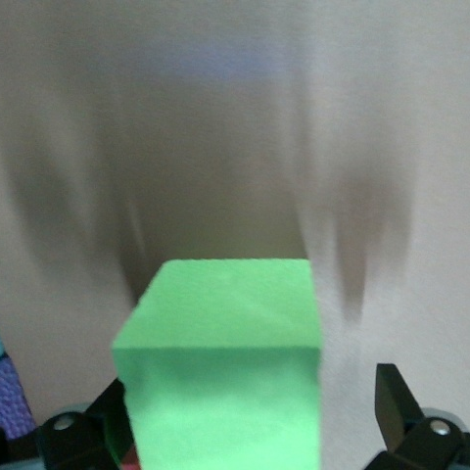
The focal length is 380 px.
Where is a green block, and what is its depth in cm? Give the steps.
Location: (222, 367)
Opposite edges: (115, 364), (318, 364)
Size in pixels = 318 - 115 = 203 px
True size ≈ 5.7 cm
Depth = focal length * true size / size in pixels = 380 * 5.7 / 203 = 10.7 cm
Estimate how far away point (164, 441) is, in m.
0.114
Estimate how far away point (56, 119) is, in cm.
13.9
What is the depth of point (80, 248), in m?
0.157
